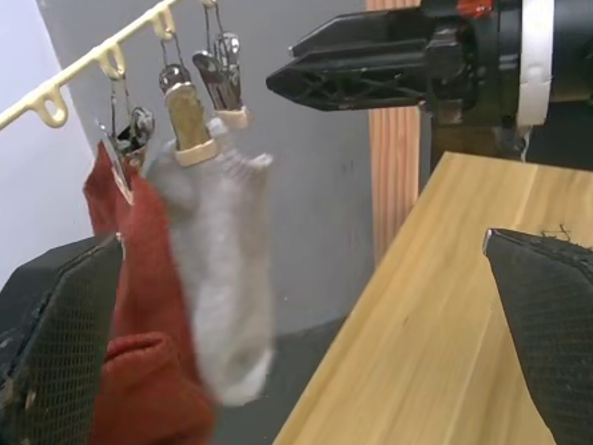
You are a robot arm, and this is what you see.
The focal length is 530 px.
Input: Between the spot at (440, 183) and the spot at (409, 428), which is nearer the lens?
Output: spot at (409, 428)
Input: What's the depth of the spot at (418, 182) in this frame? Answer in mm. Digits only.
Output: 521
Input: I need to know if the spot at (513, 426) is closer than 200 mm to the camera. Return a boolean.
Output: False
